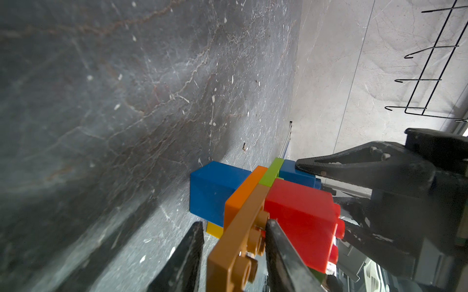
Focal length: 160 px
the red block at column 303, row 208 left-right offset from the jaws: right 3.9 centimeters
